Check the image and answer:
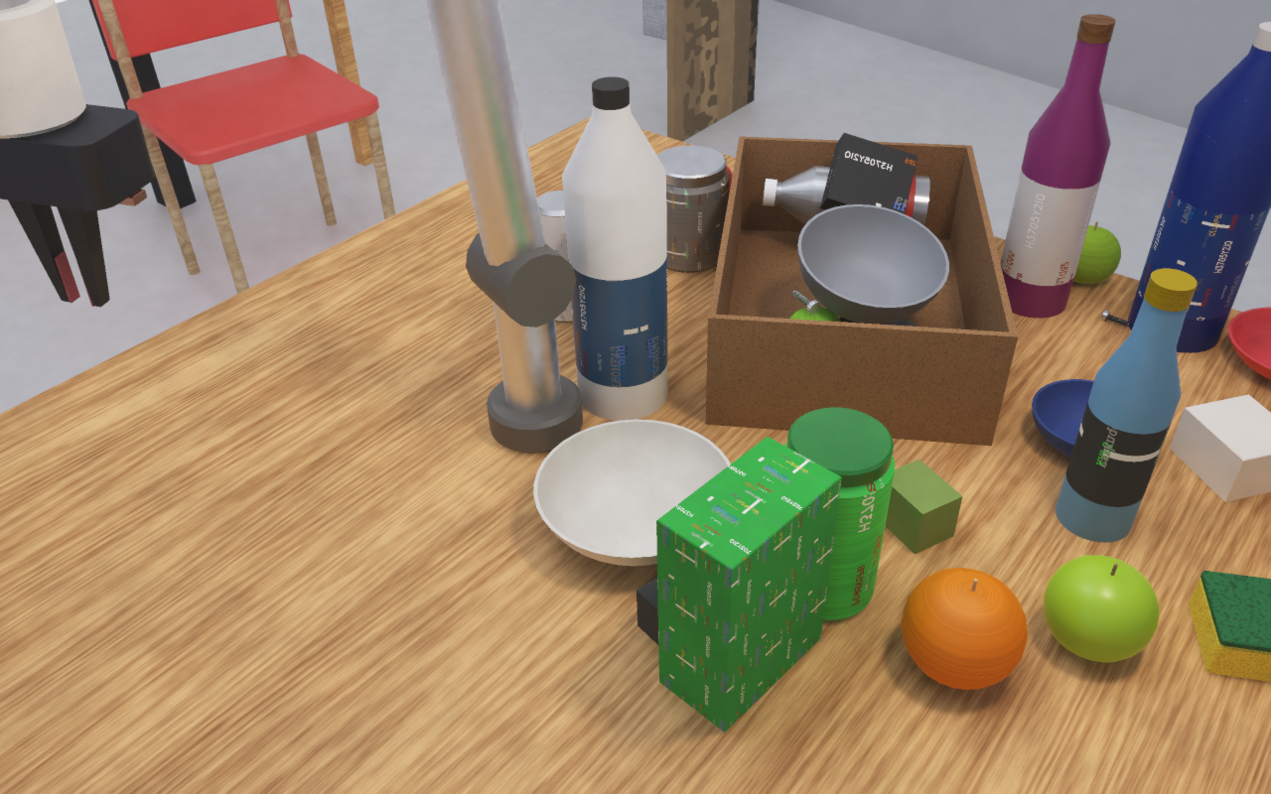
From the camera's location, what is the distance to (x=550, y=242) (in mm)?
1059

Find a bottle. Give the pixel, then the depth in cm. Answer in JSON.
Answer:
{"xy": [618, 260], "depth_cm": 88.0}

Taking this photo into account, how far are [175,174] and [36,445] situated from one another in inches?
83.12

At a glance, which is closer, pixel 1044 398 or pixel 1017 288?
pixel 1044 398

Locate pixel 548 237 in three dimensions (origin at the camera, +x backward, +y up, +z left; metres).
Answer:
(-1.056, 0.161, 0.088)

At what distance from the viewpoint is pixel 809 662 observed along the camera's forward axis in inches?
29.96

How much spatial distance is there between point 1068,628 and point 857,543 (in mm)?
158

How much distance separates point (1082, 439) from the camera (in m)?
0.816

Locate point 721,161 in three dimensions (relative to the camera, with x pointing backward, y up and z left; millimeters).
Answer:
(-1148, 260, -95)

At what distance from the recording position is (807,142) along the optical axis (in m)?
1.187

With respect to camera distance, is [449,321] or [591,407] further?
[449,321]

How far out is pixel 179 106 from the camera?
2.304 m

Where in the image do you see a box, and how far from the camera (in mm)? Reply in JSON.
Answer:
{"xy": [1227, 446], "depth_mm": 866}

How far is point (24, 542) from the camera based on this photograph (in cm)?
87.9

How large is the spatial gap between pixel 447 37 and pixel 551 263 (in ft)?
0.651

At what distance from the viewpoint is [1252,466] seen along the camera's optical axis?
859mm

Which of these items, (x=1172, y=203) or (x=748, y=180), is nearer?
(x=1172, y=203)

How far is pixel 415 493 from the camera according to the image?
36.00 inches

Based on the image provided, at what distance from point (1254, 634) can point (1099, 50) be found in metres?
0.535
